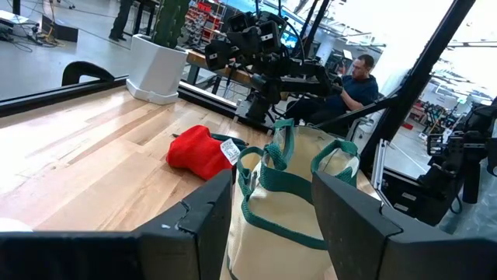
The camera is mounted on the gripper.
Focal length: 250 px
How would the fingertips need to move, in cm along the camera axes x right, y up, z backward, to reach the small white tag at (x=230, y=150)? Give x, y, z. [-4.1, 0.6, -28.1]
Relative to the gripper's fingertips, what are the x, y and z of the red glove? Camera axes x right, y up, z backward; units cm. [-9.5, 0.0, -28.7]
